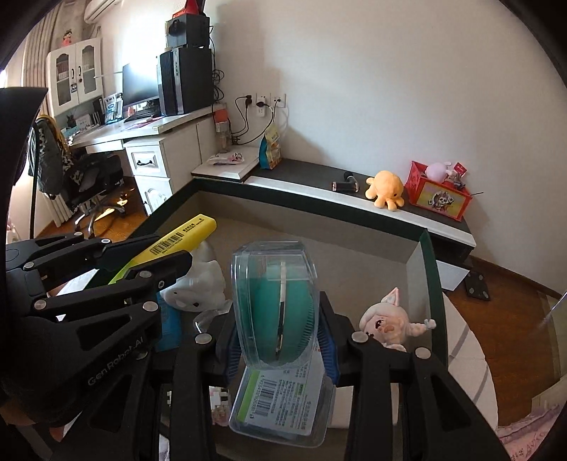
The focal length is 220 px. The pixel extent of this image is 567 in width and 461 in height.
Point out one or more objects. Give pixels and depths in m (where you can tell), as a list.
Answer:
- clear plastic case [275, 305]
- yellow highlighter [177, 243]: 0.145 m

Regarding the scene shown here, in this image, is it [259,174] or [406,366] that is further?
[259,174]

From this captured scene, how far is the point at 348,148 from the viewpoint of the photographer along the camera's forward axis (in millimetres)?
1064

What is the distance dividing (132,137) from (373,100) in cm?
123.2

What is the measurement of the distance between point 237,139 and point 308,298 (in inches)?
52.12

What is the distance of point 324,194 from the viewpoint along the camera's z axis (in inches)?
36.45

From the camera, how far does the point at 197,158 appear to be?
3.405 ft

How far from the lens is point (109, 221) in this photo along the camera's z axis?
1430 mm

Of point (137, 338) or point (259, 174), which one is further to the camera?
point (259, 174)

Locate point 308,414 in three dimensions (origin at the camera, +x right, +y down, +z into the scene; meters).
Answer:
(0.017, 0.102, 0.100)

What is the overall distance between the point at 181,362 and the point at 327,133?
3.966 ft

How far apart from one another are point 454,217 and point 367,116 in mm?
690

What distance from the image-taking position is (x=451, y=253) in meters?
0.835

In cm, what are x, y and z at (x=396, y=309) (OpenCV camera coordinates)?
(8.4, 4.8, 13.5)

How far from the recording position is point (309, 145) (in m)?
1.132

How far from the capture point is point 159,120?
85.5 cm

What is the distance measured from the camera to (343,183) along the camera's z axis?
37.00 inches
